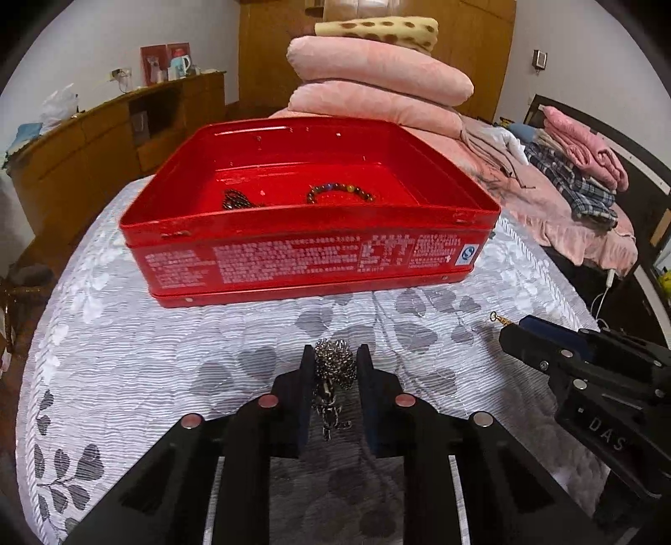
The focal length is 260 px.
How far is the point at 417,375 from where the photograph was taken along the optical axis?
0.447 feet

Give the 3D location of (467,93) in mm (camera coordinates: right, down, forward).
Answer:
(452, -661, 612)

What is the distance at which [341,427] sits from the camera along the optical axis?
113 millimetres

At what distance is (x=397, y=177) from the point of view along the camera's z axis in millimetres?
306

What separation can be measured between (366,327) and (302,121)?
0.852 ft

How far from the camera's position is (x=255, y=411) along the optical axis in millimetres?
69

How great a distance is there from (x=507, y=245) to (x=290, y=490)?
29.1 centimetres

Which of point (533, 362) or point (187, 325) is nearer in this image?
point (533, 362)

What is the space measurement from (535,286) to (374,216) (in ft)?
0.636

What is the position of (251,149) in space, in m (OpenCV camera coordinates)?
(-0.106, -0.172, 0.279)

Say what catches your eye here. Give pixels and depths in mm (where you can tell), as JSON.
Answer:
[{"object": "bunched silver chain", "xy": [334, 363]}, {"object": "beaded bracelet", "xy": [340, 191]}, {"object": "dark chain", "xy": [235, 199]}, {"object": "wooden cabinet", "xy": [105, 138]}, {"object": "open red tin", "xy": [310, 222], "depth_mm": 124}]

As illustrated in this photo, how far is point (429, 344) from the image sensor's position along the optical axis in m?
0.150

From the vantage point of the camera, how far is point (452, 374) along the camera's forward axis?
13.7 centimetres

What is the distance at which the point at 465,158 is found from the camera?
2.144 ft

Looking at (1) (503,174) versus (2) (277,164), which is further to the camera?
(1) (503,174)

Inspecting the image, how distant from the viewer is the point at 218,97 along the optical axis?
184.2cm

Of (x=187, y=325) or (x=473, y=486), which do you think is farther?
(x=187, y=325)

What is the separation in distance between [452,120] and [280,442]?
1008mm
